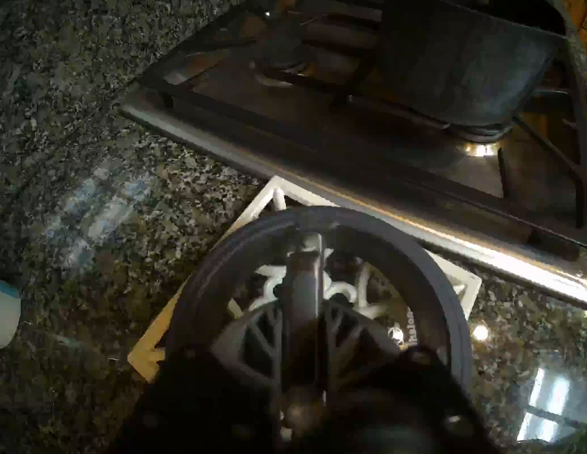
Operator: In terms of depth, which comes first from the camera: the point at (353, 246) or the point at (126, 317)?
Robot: The point at (353, 246)
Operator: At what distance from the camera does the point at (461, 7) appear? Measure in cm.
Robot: 13.5cm
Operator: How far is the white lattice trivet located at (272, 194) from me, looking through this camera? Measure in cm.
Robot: 21.9cm
